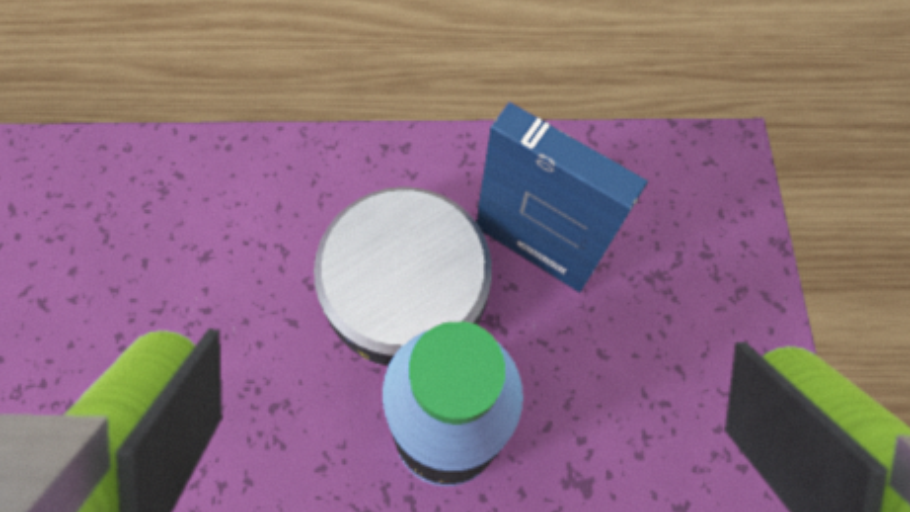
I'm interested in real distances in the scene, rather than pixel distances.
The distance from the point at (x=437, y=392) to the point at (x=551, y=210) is 13 centimetres.
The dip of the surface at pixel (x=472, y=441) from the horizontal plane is 66 deg.
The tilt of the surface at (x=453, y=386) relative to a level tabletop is 0 deg.
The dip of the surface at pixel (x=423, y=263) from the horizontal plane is 0 deg.
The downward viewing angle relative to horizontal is 69 deg.
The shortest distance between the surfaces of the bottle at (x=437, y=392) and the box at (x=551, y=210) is 7 centimetres.
